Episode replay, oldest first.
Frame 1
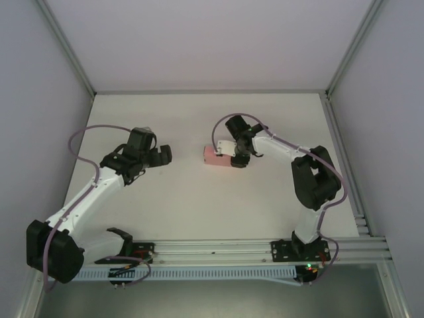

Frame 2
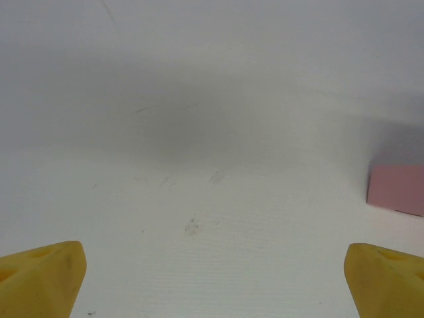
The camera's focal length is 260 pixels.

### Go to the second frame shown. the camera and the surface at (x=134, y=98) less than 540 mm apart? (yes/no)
Yes.

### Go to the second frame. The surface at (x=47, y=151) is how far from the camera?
Approximately 237 mm.

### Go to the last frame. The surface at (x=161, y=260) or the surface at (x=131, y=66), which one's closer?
The surface at (x=161, y=260).

